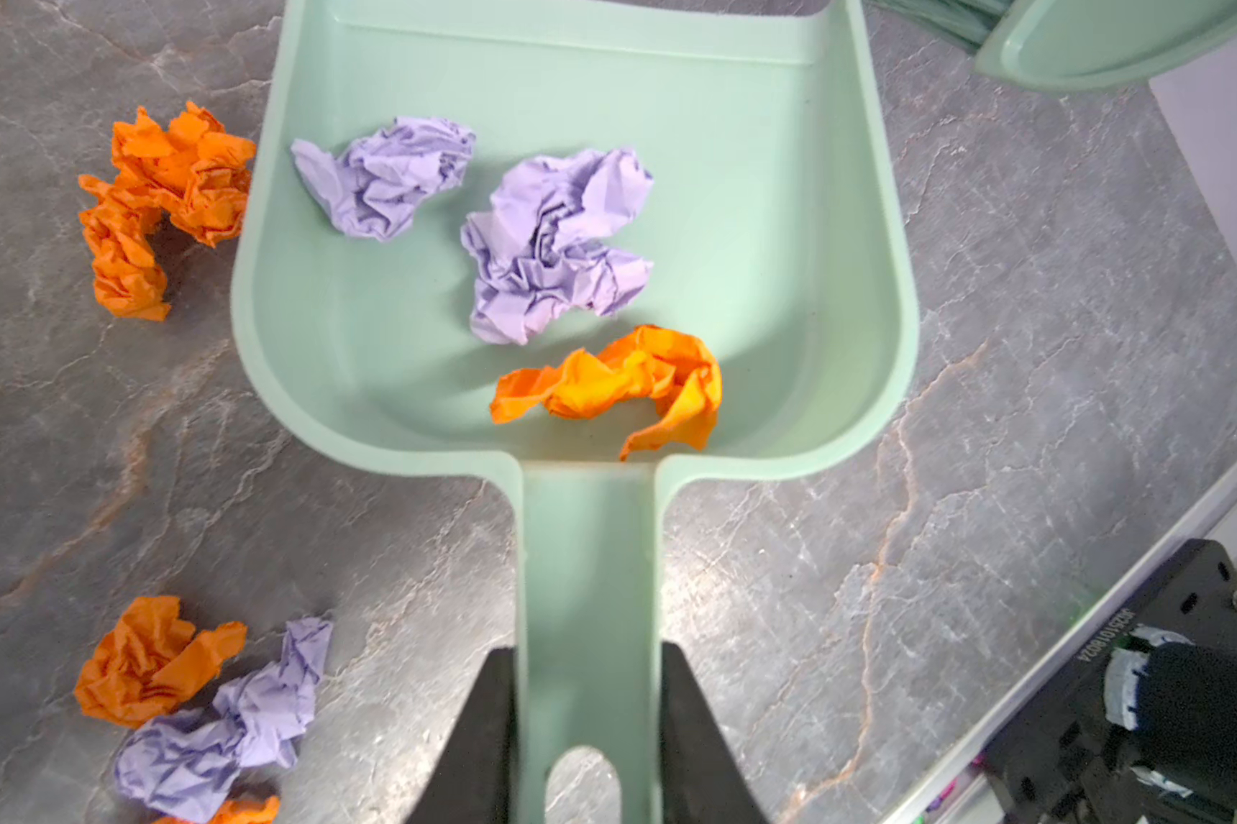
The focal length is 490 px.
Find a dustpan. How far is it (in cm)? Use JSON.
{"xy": [743, 107], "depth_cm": 13.6}
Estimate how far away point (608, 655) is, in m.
0.082
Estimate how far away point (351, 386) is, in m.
0.118
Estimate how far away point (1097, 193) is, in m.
0.300
